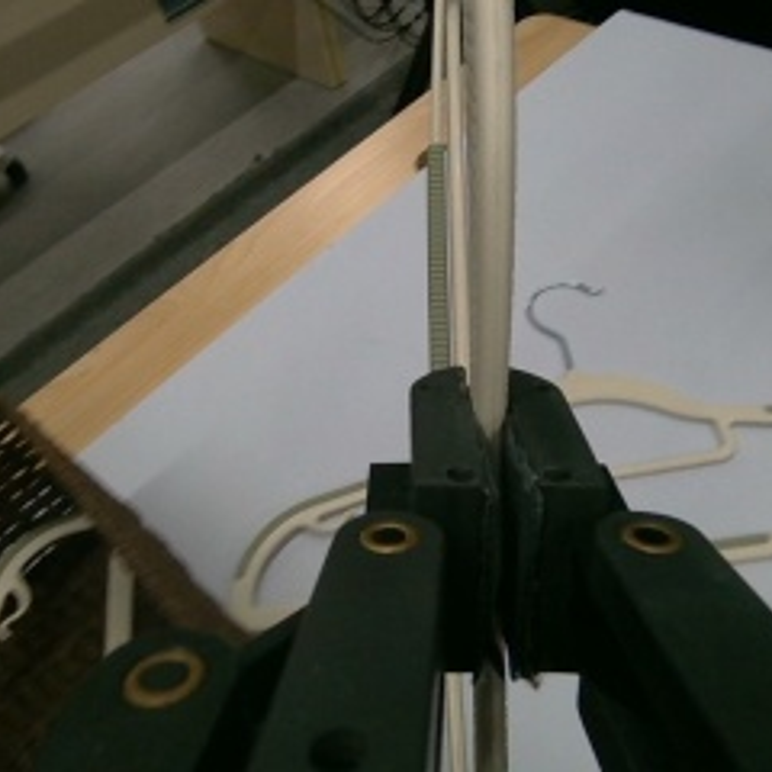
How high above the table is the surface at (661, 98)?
approx. 0.00 m
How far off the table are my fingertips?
approx. 0.26 m
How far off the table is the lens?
approx. 0.36 m
